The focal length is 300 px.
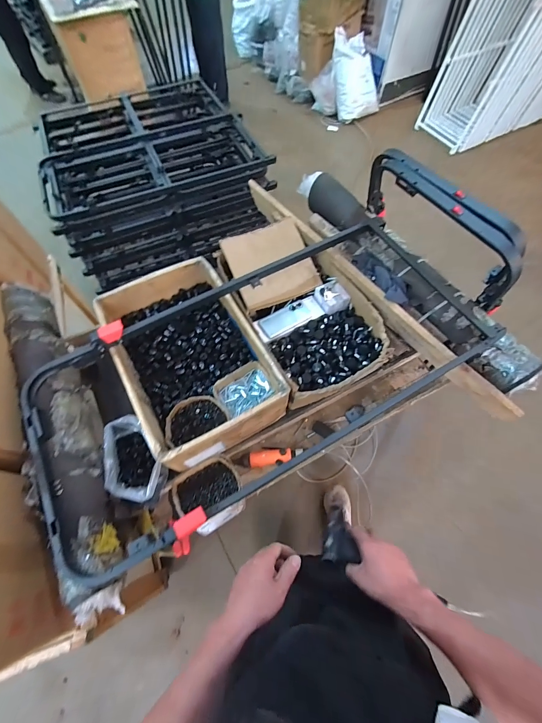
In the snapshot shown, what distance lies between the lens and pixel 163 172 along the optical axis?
1.438 m

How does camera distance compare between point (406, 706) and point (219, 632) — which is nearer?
point (406, 706)

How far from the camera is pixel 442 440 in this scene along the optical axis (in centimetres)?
160.6

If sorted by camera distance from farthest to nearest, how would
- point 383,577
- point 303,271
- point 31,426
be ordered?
point 303,271 > point 31,426 > point 383,577

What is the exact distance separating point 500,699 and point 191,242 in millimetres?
1884

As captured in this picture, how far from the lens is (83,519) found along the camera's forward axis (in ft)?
1.880

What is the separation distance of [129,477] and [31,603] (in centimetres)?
27.4

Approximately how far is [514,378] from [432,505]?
1.041m

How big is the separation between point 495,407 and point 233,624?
71.4 centimetres

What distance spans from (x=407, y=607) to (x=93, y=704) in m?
1.383

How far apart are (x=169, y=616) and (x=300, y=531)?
631mm

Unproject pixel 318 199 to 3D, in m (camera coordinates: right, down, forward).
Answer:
(0.172, -0.581, 1.083)

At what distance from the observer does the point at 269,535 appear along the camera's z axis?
1273mm

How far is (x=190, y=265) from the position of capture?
3.016ft

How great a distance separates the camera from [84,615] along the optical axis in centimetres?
52.6

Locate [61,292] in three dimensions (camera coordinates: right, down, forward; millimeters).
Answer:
(-831, -271, 1165)

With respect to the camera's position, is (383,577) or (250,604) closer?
(250,604)

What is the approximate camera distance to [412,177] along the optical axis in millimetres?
787

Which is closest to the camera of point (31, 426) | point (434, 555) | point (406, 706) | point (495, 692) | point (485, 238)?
point (406, 706)

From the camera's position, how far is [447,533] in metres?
1.421

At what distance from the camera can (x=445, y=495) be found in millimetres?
1529

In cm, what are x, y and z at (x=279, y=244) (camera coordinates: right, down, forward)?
(3.0, -39.3, 101.6)

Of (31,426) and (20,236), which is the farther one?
(20,236)
